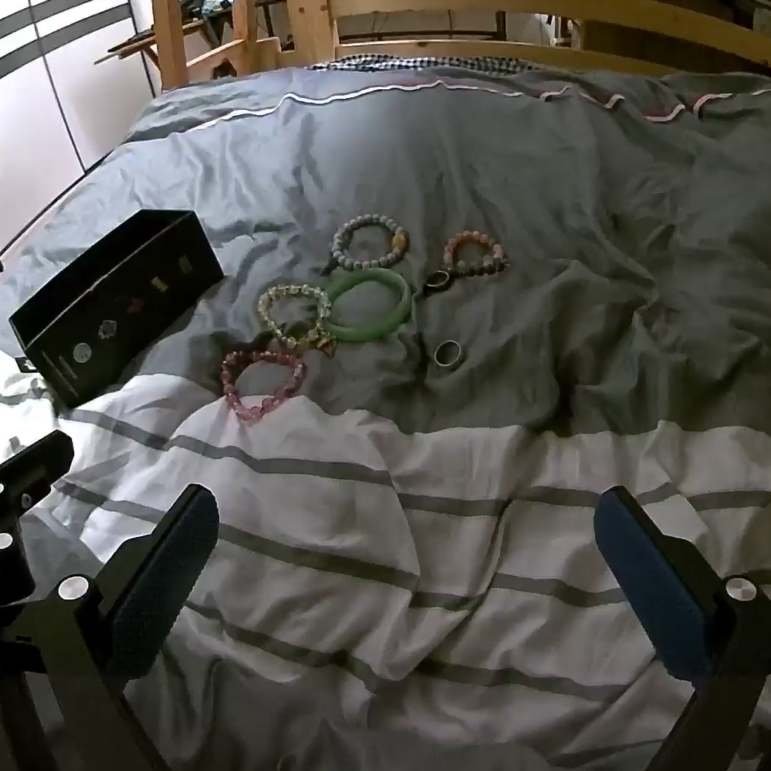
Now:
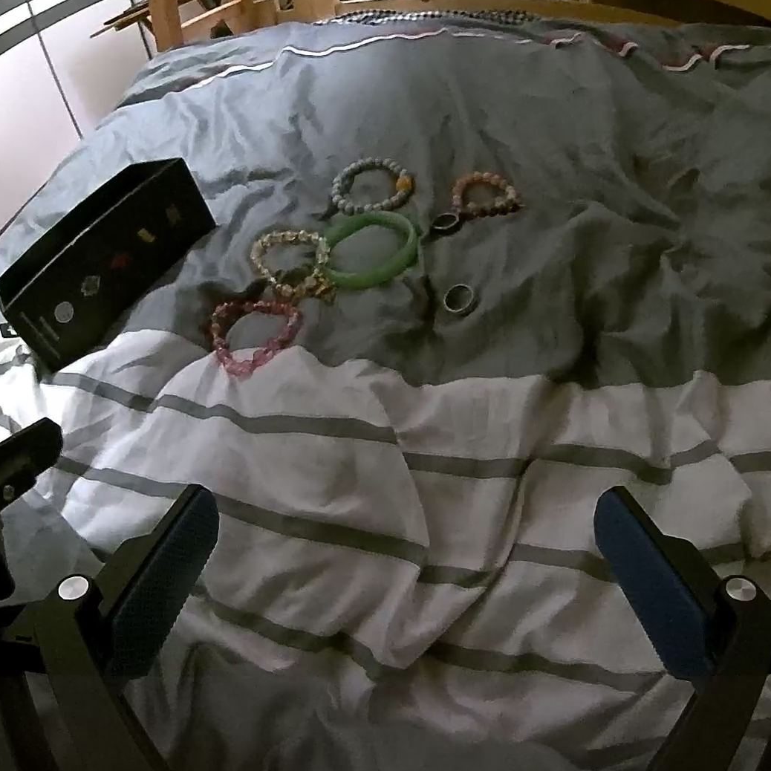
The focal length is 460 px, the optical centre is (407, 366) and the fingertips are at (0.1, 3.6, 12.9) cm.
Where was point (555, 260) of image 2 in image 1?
[537, 319]
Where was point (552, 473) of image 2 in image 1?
[530, 512]
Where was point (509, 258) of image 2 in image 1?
[495, 316]
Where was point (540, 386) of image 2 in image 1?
[519, 436]
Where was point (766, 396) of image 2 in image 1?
[726, 441]
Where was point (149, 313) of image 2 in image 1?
[163, 359]
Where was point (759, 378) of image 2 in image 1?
[720, 425]
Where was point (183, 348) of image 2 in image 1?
[196, 393]
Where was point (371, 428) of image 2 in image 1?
[369, 472]
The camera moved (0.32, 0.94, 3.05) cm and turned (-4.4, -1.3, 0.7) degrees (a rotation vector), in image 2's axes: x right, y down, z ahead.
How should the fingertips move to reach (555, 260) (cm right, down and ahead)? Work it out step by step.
Same point in image 1: (537, 319)
Lens distortion: too large to triangulate
Estimated depth ~ 26.0 cm
Right of the camera ~ 8.9 cm
Down from the camera ~ -6.3 cm
Offset = (right, down, depth) - fingertips = (8.9, -6.3, 26.0) - (0.1, 3.6, 12.9) = (8.8, -9.9, 13.1) cm
Between the fingers? no
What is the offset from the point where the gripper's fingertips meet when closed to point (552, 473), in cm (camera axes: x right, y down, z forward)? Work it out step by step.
Same point in image 1: (530, 512)
Lens distortion: small
With the camera's turn undone = (530, 512) rotated by (4.4, 1.3, -0.7) degrees = (540, 473)
Shift in x = 540 - 552 = -12 px
Pixels from centre = 540 - 407 = 133 px
Depth = (focal length * move right - pixels from centre * move ahead) / shift = (460 * 0.32 - 133 * 3.05) / (-12) = (147.2 - 405.65) / (-12) = -258.45 / (-12) = 21.5 cm
Right of the camera ~ 7.2 cm
Down from the camera ~ 5.3 cm
Offset = (right, down, depth) - fingertips = (7.2, 5.3, 21.5) - (0.1, 3.6, 12.9) = (7.1, 1.7, 8.6) cm
Between the fingers? no
